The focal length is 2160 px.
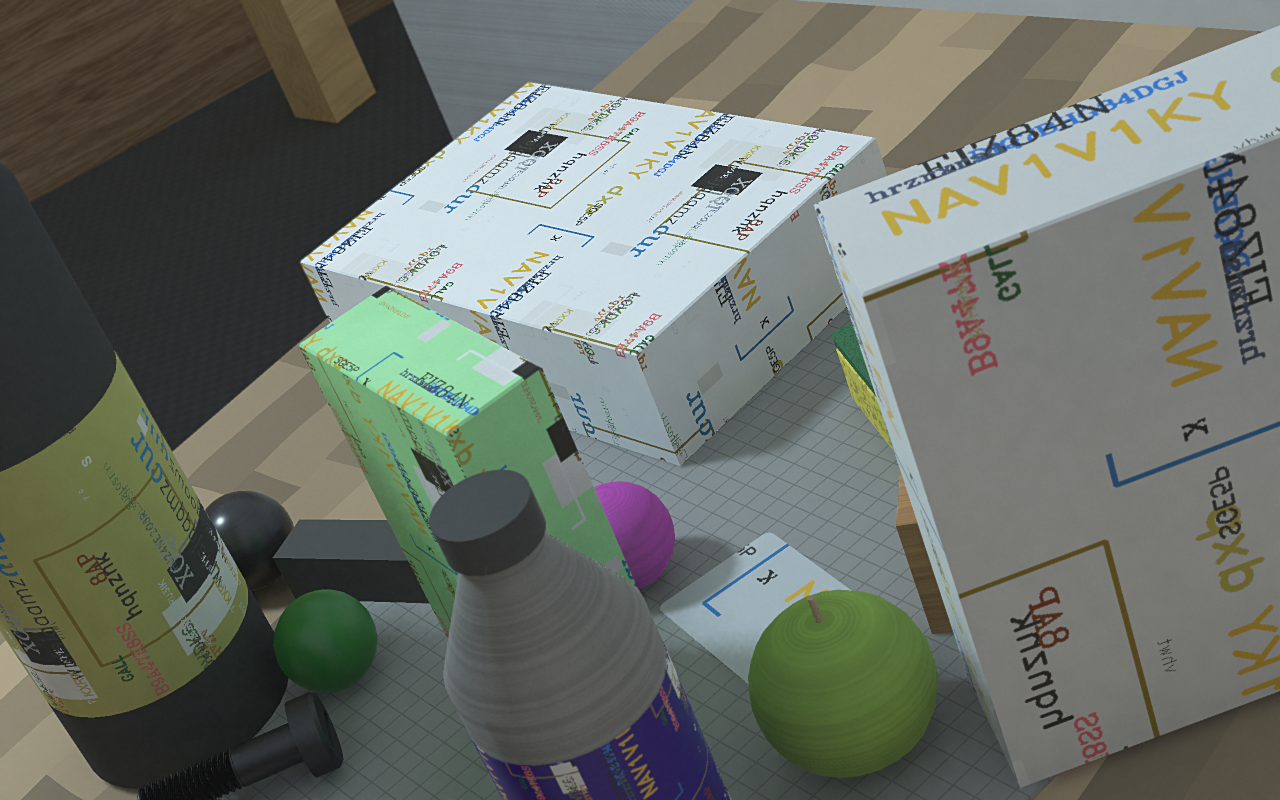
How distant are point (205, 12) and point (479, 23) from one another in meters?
0.848

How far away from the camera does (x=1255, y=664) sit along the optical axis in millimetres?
680

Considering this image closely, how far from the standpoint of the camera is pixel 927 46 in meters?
1.114

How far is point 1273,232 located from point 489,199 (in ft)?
1.556

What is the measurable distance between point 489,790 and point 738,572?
0.128 metres

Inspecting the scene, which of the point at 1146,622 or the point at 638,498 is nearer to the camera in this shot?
the point at 1146,622

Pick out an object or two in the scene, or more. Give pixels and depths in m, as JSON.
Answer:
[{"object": "bottle", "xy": [559, 661], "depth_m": 0.601}, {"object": "bolt", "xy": [259, 756], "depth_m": 0.794}]

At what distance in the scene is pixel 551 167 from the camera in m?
1.004

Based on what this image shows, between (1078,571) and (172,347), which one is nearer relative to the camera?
(1078,571)

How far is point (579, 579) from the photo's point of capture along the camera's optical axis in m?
0.609

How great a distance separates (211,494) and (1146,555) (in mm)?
490

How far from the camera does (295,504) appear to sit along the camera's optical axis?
3.161 ft

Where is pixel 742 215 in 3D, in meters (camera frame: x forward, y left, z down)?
(0.914, -0.043, -0.078)

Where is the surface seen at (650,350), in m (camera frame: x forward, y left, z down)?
(0.861, -0.004, -0.020)

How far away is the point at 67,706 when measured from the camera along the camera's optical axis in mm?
815

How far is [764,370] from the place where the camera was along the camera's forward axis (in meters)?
0.911

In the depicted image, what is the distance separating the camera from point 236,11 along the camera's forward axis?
10.945ft

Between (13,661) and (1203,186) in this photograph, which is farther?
(13,661)
